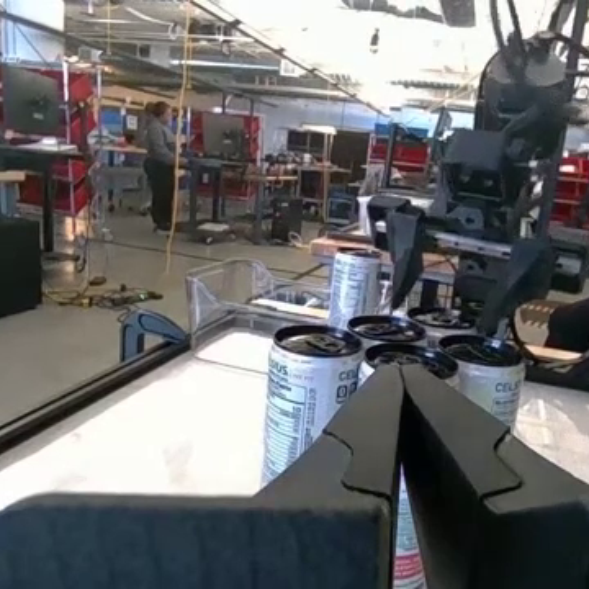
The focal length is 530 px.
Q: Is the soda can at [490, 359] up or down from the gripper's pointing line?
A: down
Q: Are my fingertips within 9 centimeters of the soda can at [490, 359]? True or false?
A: false
